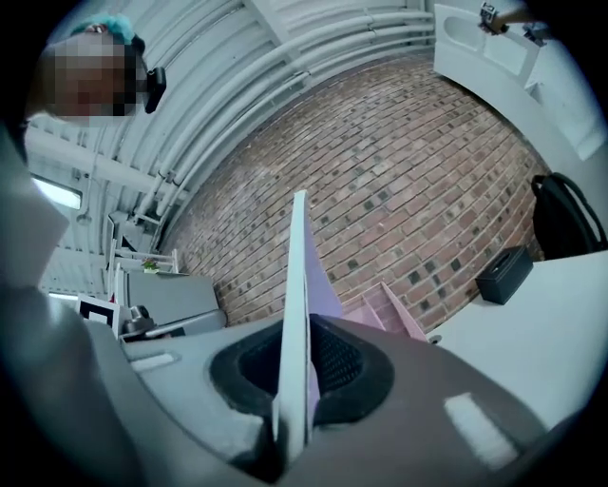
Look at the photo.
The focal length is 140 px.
camera range to the point at x=380, y=273 ... 0.528 metres
camera range to the point at x=273, y=133 ... 0.936 metres
camera range to the point at x=201, y=157 ... 1.001 metres
camera range to the point at x=231, y=266 ... 0.864 metres
camera range to the point at x=364, y=231 ... 0.579 metres
camera range to the point at x=230, y=138 ... 1.028 metres
camera depth of the point at x=366, y=234 ... 0.575 metres
